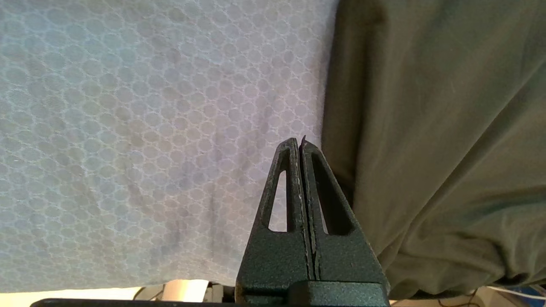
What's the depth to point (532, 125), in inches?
7.6 in
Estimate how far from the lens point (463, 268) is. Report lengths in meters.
0.253 m
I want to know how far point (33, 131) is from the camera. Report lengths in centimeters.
12.3 cm
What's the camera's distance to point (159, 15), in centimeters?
12.4 cm
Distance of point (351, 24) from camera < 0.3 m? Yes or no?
yes
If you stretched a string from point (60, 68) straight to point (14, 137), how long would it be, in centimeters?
3.9 cm
